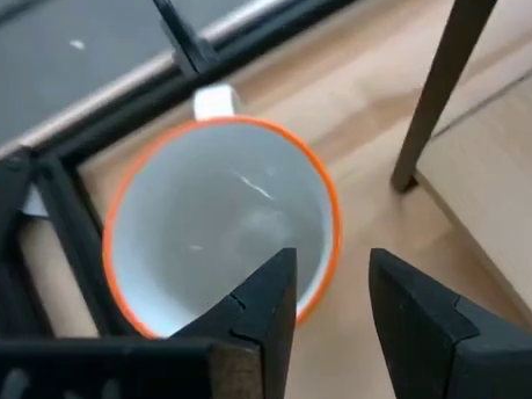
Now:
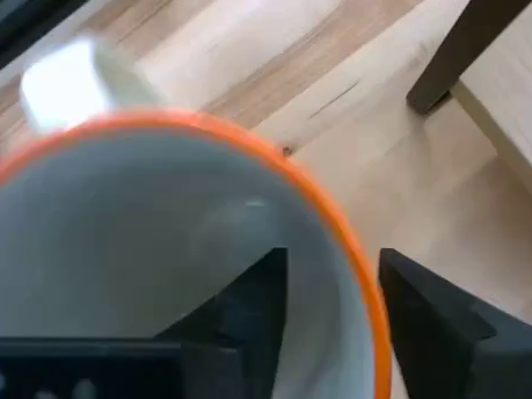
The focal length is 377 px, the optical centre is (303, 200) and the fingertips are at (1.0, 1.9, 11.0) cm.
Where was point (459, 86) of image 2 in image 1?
[417, 171]
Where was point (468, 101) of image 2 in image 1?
[424, 182]
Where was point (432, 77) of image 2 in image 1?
[402, 163]
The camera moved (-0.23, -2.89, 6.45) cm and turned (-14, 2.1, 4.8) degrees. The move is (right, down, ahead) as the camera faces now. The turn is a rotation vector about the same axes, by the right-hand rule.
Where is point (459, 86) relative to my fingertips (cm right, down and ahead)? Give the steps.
Same point in image 1: (417, 171)
Lens distortion: small
With the camera's turn undone = (417, 171) rotated by (14, -2.1, -4.8) degrees = (401, 66)
Disparity in x = 401 - 459 = -58 px
Pixels from centre = 401 - 303 = 98 px
Depth = (focal length · move right - pixels from centre · move ahead) / disparity = (377 · (-0.23) - 98 · 6.45) / (-58) = (-86.71 - 632.1) / (-58) = -718.81 / (-58) = 12.4 cm
Right of the camera = (x - centre x) · depth / focal length = (459 - 303) · 12.4 / 377 = 5.1 cm
Down from the camera = (y - centre y) · depth / focal length = (86 - 200) · 12.4 / 377 = -3.7 cm
Offset = (right, down, depth) - fingertips = (5.1, -3.7, 12.4) - (1.0, 1.9, 11.0) = (4.1, -5.6, 1.4) cm
Between the fingers? no
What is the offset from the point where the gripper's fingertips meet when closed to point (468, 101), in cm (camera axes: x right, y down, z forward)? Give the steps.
Same point in image 1: (424, 182)
Lens distortion: small
With the camera's turn undone = (424, 182) rotated by (14, -2.1, -4.8) degrees = (408, 77)
Disparity in x = 408 - 468 = -60 px
Pixels from centre = 408 - 303 = 105 px
Depth = (focal length · move right - pixels from centre · move ahead) / disparity = (377 · (-0.23) - 105 · 6.45) / (-60) = (-86.71 - 677.25) / (-60) = -763.96 / (-60) = 12.7 cm
Right of the camera = (x - centre x) · depth / focal length = (468 - 303) · 12.7 / 377 = 5.6 cm
Down from the camera = (y - centre y) · depth / focal length = (101 - 200) · 12.7 / 377 = -3.3 cm
Offset = (right, down, depth) - fingertips = (5.6, -3.3, 12.7) - (1.0, 1.9, 11.0) = (4.6, -5.2, 1.7) cm
Between the fingers? no
